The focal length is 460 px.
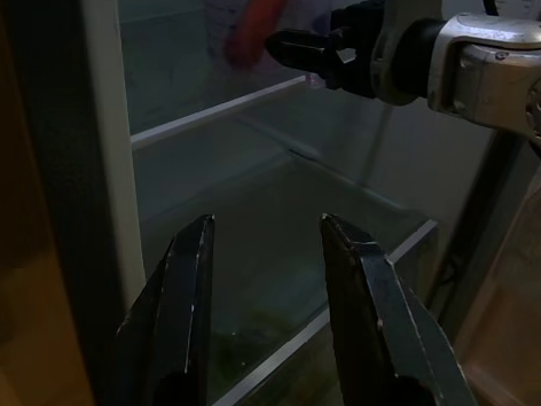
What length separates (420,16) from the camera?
0.306 metres

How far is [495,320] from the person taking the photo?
2.043 feet

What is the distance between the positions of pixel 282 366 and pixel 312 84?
0.862ft

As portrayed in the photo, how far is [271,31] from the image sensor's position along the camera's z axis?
0.384 meters

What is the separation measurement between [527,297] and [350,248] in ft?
1.906

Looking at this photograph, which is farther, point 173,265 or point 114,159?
point 114,159

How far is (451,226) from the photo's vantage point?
610mm

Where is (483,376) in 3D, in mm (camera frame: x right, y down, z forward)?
(293, 239, 667)

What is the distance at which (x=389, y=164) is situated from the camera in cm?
62.7

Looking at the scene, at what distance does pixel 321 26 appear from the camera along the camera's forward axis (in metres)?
0.371

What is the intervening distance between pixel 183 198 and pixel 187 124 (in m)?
0.293

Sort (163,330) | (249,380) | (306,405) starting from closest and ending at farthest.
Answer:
1. (163,330)
2. (249,380)
3. (306,405)

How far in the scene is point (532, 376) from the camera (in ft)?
2.032

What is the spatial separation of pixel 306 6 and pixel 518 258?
40.0cm

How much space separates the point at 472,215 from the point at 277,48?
0.352 metres

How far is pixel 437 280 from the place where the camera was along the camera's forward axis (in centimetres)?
65.7

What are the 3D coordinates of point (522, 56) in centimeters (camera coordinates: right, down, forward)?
(14.1, -8.2, 26.1)

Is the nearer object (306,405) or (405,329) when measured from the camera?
(405,329)

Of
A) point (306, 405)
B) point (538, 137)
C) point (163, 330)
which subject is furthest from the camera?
point (306, 405)

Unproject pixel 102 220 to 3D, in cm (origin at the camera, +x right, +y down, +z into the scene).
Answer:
(-7.2, 0.8, 19.3)

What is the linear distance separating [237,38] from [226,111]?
83mm

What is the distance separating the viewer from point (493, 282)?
0.602 m

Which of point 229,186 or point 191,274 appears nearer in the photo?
point 191,274
